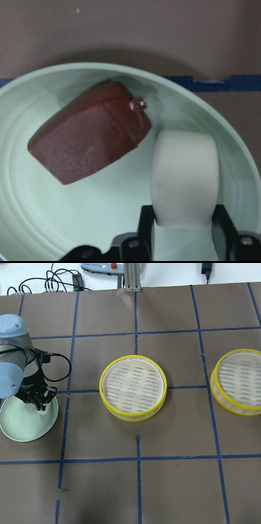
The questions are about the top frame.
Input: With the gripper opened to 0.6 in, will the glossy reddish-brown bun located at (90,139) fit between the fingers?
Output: no
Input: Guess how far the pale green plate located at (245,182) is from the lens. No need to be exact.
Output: ~6 in
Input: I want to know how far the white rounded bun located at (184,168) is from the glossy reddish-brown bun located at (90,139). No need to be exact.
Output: ~2 in
